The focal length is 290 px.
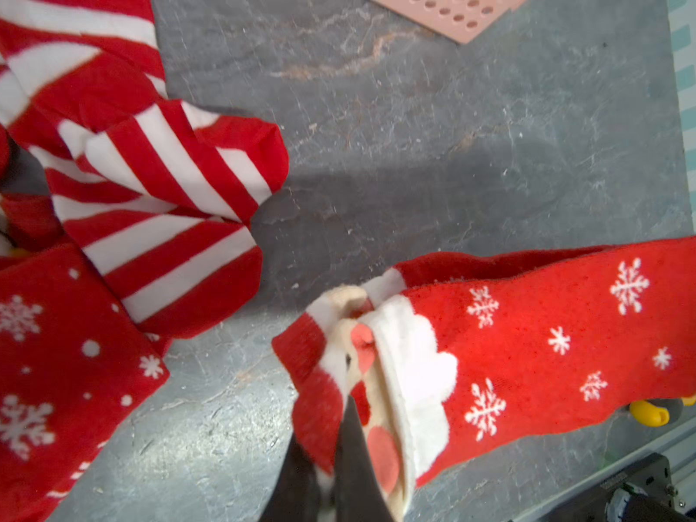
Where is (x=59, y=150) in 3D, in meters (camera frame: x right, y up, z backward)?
(-0.157, 0.056, -0.145)

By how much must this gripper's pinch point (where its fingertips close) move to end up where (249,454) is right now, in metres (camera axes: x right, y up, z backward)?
(-0.059, -0.071, -0.095)

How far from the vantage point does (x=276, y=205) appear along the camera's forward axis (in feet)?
0.674

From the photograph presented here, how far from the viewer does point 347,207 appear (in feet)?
0.750

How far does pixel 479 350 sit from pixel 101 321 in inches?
6.88

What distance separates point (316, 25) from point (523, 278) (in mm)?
224

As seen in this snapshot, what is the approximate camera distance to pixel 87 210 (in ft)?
0.461

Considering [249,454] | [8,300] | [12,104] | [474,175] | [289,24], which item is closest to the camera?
[8,300]

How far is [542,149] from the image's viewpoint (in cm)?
33.1

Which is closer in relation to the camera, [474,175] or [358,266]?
[358,266]

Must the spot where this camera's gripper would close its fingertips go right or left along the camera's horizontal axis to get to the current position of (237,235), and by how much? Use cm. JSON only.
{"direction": "left", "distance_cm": 6.2}

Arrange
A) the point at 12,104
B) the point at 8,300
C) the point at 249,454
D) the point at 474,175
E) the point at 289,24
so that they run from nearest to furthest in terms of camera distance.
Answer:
1. the point at 8,300
2. the point at 12,104
3. the point at 249,454
4. the point at 289,24
5. the point at 474,175

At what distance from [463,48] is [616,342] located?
266 mm

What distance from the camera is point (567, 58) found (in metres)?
0.358

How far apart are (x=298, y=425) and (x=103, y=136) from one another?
0.167 metres

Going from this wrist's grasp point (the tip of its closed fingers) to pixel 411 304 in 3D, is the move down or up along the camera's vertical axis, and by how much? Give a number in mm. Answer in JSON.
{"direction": "up", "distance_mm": 32}

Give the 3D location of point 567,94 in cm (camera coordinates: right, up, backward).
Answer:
(25.3, 18.2, -35.5)

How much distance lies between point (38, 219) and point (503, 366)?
237mm

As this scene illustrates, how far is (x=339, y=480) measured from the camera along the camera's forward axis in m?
0.064

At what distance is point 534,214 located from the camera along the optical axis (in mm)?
320

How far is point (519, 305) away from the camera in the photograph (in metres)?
0.140

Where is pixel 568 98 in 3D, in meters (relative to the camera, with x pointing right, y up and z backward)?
(0.253, 0.176, -0.354)

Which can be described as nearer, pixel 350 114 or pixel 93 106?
pixel 93 106

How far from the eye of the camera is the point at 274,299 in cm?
20.2

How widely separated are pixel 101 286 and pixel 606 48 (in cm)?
58.4

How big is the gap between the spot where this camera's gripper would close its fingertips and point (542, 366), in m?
0.108

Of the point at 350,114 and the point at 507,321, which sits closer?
the point at 507,321
